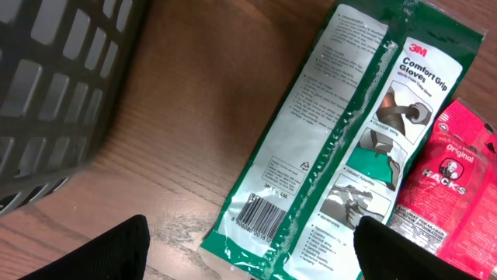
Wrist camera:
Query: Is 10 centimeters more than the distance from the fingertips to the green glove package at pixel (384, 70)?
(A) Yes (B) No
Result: B
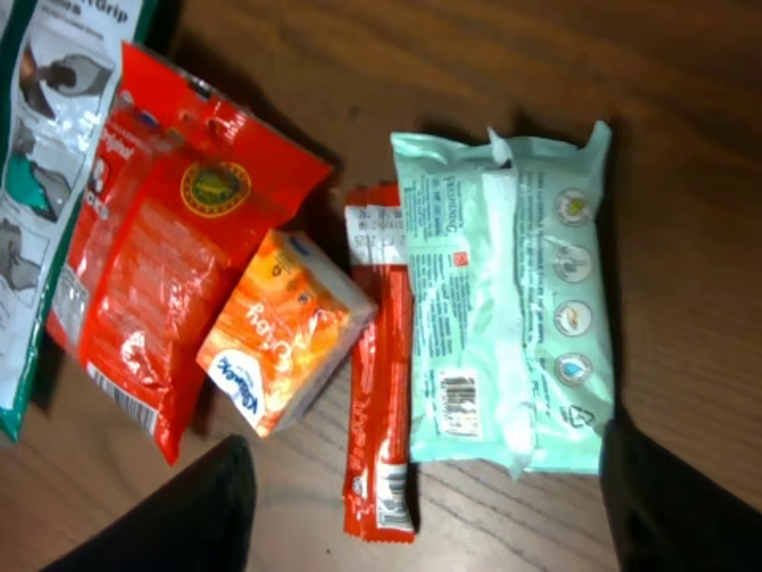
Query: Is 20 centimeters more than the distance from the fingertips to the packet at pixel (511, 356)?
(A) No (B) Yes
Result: B
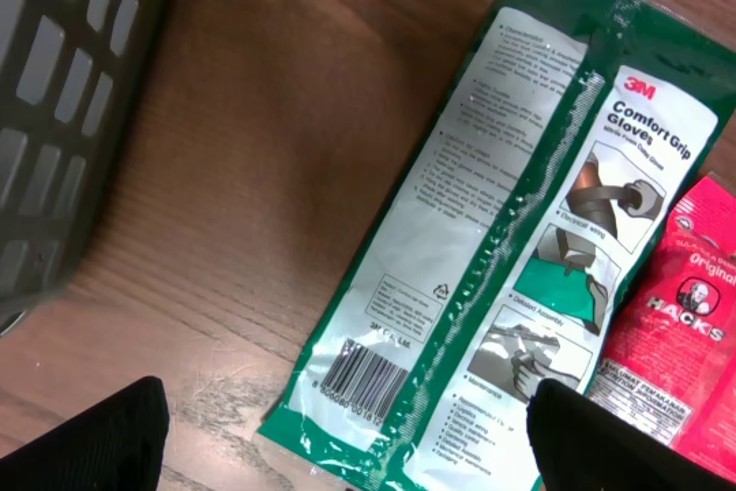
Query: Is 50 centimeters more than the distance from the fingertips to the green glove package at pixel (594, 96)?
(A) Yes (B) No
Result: A
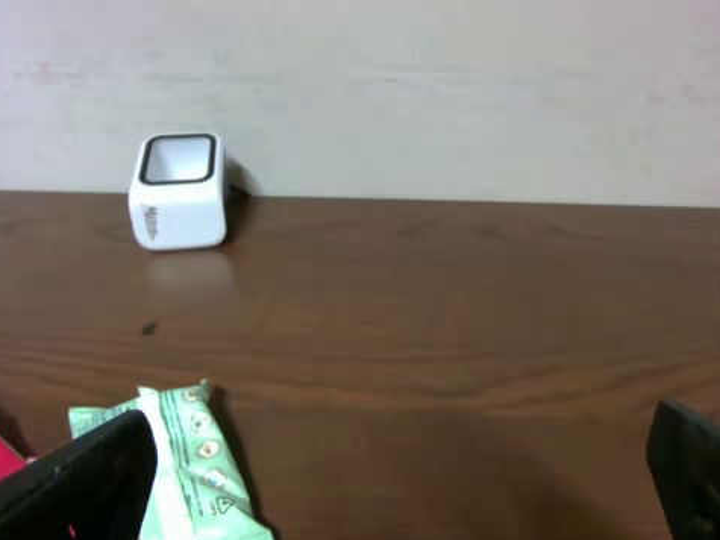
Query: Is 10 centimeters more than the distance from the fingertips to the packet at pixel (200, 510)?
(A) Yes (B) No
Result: B
